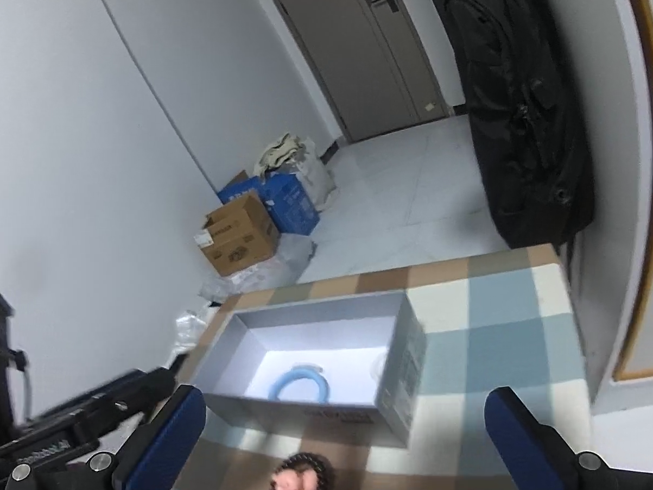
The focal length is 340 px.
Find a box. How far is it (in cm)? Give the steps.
Position in the image: (366, 342)
Edges: (298, 436), (316, 300)
Size in the image = √((316 − 298)² + (436 − 300)²) = 137 px
Physical size ≈ 11.2 cm
Depth = focal length × physical size ÷ size in the image = 340 × 11.2 ÷ 137 = 27.8 cm
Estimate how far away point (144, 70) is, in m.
0.993
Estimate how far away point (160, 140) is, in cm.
110.4
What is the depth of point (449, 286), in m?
0.313
